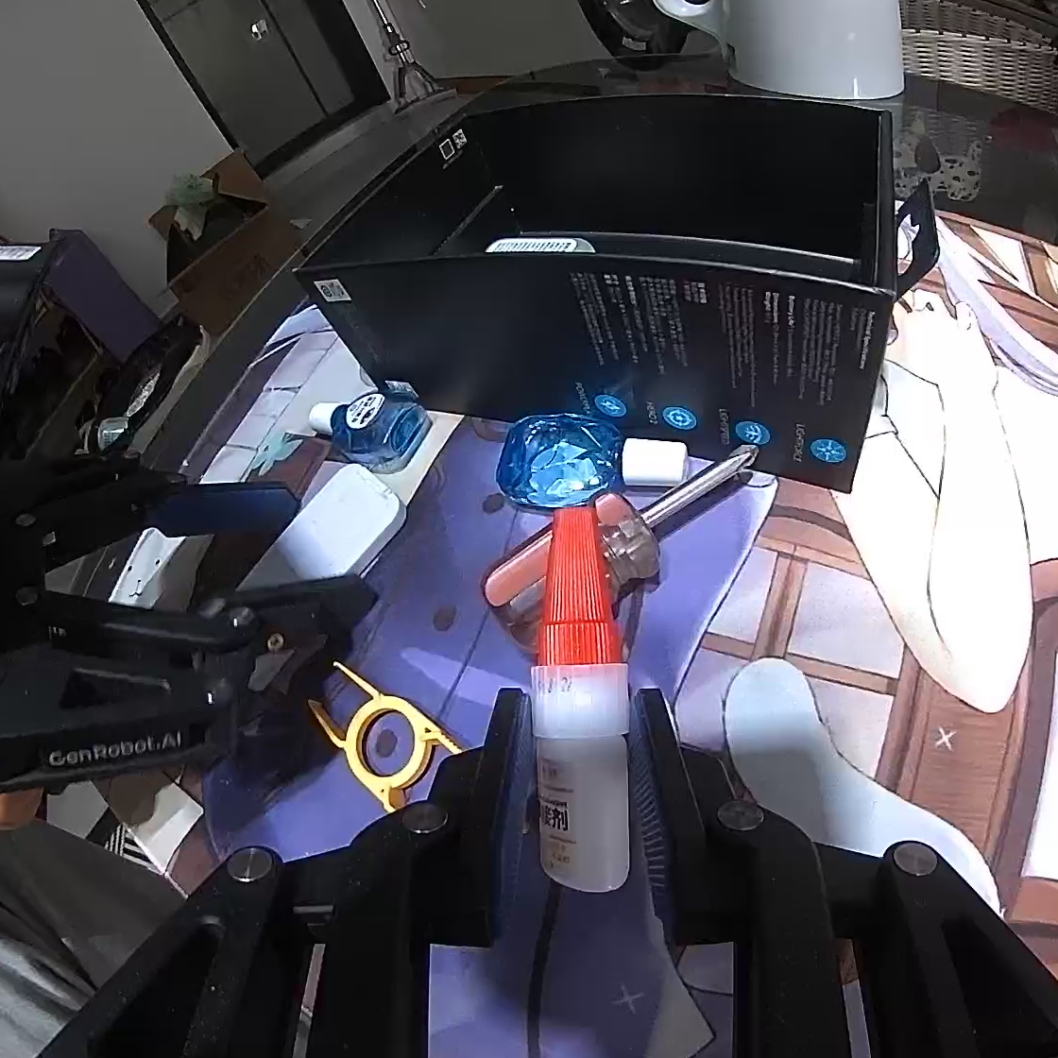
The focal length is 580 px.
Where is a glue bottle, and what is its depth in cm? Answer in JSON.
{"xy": [579, 679], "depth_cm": 11.0}
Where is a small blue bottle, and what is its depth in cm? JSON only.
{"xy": [380, 428], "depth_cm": 19.1}
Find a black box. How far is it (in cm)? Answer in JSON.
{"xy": [716, 309], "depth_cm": 11.6}
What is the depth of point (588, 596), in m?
0.115
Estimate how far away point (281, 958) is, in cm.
5.4
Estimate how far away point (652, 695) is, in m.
0.114
